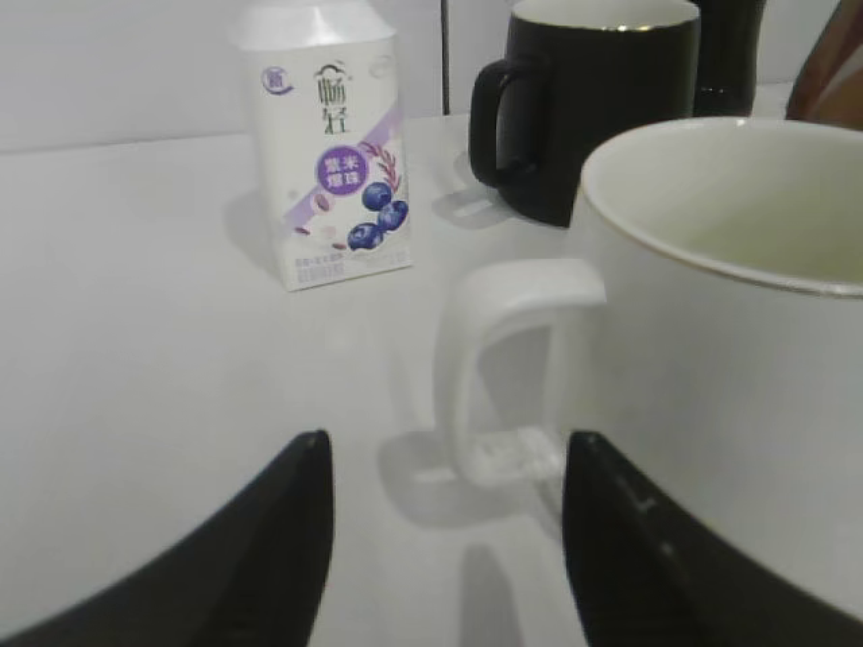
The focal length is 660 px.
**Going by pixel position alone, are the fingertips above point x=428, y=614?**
yes

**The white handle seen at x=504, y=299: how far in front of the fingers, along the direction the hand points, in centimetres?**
1.8

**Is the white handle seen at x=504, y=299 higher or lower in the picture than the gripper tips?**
higher

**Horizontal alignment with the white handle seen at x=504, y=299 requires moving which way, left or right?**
right

